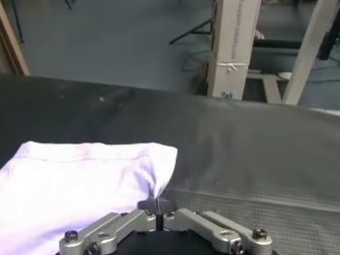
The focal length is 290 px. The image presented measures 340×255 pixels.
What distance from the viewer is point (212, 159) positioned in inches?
10.33

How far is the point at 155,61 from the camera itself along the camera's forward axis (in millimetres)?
2047

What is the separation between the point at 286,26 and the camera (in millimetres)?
2466

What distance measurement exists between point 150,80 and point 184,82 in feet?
0.731

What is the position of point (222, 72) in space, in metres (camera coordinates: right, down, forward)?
(0.190, -0.203, 1.087)

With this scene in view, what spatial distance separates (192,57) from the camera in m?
2.084

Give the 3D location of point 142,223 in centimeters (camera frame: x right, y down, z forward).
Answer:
(-1.8, 6.3, 18.6)

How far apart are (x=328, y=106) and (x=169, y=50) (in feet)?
3.644

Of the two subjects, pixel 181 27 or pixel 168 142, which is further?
pixel 181 27

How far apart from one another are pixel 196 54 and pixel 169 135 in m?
1.930

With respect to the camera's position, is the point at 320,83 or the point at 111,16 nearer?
the point at 320,83

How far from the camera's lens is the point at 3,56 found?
101.4 centimetres

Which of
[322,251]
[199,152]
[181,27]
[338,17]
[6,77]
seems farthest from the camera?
[181,27]

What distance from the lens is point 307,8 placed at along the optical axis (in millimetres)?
2747

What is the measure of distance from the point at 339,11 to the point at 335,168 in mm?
1968

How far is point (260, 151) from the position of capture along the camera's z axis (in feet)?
0.888

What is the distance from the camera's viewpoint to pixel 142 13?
2731 millimetres
